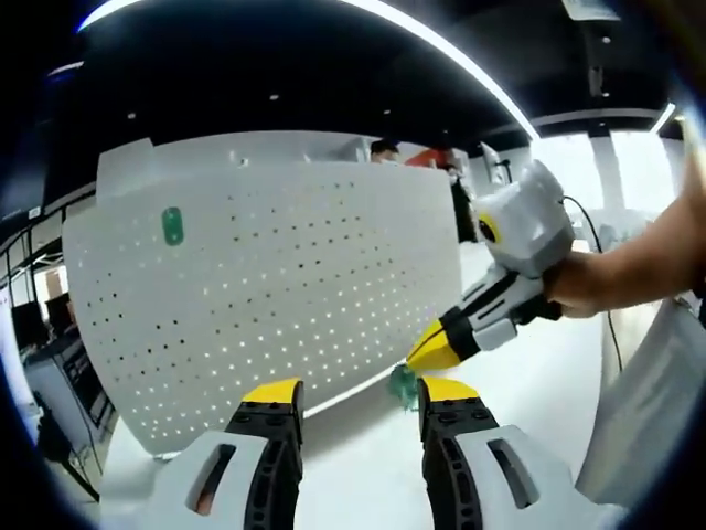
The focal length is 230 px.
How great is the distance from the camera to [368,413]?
12.12 inches

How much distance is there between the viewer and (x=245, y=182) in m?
0.254

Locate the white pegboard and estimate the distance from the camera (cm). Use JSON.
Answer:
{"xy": [276, 298], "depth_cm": 28.7}

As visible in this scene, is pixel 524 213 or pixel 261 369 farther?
pixel 261 369

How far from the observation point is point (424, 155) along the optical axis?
162.67 inches

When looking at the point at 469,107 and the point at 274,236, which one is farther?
the point at 469,107

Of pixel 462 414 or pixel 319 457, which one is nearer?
pixel 462 414

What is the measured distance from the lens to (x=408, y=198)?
0.408 metres

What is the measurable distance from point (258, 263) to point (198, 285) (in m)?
0.083

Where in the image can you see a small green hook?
(403, 382)

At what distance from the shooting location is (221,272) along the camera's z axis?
0.809 feet

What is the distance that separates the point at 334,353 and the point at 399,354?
143 millimetres

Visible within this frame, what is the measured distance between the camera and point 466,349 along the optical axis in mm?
160

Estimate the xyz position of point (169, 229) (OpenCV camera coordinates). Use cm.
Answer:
(-21.9, -4.8, 20.5)

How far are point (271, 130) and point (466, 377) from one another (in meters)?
3.258

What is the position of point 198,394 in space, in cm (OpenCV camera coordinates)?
(-21.0, 16.4, 22.5)

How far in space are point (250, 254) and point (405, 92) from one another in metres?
3.173

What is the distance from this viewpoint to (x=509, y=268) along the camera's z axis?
0.573 ft

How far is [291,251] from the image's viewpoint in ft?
0.970
